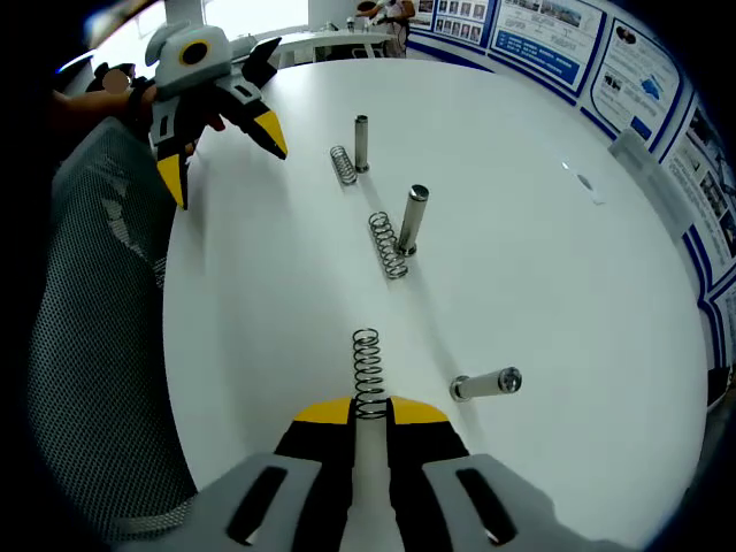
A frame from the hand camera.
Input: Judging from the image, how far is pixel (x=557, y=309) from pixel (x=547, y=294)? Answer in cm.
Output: 1.6cm
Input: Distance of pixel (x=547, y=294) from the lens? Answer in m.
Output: 0.170m
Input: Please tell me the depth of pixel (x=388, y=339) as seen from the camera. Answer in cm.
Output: 15.0cm
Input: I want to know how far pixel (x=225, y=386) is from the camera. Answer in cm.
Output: 12.9cm
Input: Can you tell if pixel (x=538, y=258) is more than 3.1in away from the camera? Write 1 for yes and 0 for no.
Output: 1
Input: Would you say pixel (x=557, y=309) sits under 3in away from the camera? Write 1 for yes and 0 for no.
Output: 0
